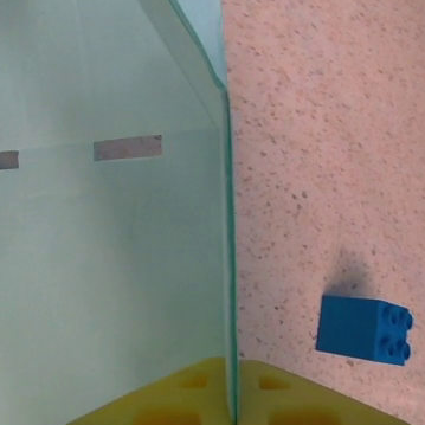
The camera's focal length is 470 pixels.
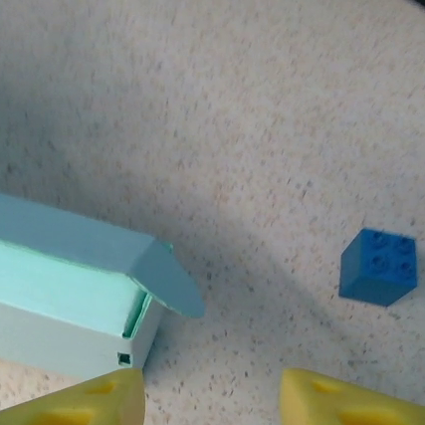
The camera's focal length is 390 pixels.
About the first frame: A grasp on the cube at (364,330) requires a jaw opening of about 1.3 inches.
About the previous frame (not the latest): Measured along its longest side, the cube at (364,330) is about 1.9 inches.
